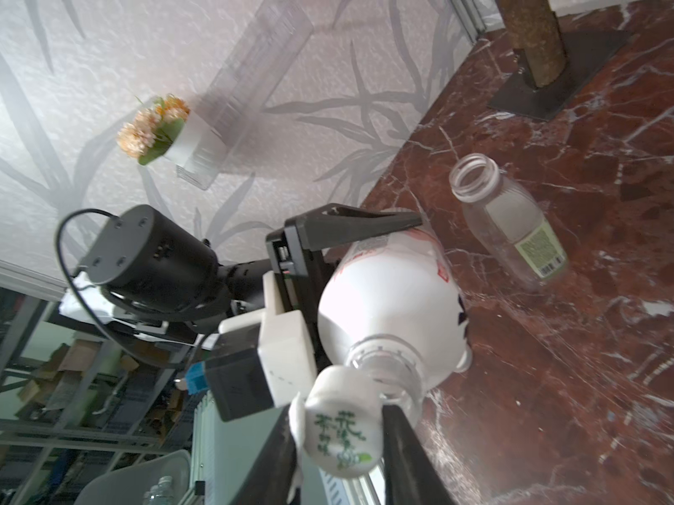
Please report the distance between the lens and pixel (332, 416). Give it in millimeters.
Approximately 82 millimeters.
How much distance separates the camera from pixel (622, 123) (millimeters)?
360 millimeters.
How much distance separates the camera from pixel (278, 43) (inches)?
Close to 23.2 inches.
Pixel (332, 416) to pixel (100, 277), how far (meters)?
Around 0.178 meters.
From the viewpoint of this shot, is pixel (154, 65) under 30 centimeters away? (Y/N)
N.
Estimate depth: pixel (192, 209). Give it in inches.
Around 26.6 inches.
